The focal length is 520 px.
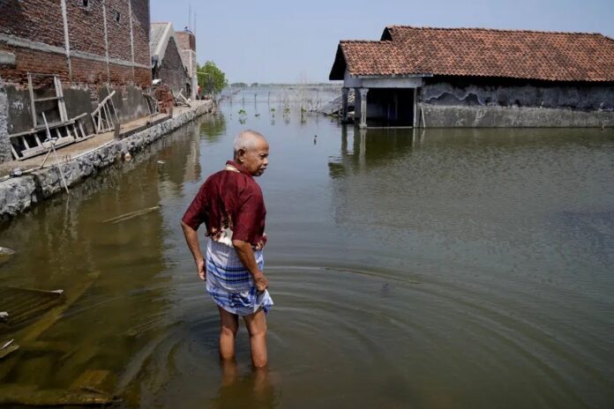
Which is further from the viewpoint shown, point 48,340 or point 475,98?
point 475,98

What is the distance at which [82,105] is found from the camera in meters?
14.5

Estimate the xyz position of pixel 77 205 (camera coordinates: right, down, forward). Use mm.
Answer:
(-3829, 22, 8617)

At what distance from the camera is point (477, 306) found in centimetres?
469

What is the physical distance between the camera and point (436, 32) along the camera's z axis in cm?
2394

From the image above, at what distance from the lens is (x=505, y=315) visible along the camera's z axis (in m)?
4.50

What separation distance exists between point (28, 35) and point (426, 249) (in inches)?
378

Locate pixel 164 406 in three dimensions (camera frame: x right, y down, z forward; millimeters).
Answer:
(-861, 1224, 3127)

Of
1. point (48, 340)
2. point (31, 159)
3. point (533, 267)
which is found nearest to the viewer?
point (48, 340)

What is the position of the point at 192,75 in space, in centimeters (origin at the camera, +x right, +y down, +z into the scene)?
(-890, -1007, 4028)

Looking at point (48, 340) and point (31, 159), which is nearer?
point (48, 340)

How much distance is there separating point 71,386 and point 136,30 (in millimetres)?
20450

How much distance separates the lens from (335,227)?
7246mm

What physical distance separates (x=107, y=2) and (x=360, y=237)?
14372 millimetres

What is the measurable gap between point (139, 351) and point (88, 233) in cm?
371

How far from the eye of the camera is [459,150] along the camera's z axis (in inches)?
608

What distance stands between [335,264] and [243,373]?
2.45 meters

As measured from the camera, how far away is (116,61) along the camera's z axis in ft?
60.5

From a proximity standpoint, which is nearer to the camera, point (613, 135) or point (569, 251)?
point (569, 251)

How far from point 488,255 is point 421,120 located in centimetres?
1710

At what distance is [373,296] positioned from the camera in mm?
4918

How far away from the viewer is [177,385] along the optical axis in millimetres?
3359

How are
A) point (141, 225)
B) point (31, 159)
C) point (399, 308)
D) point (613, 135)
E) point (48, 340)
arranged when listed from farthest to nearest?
1. point (613, 135)
2. point (31, 159)
3. point (141, 225)
4. point (399, 308)
5. point (48, 340)
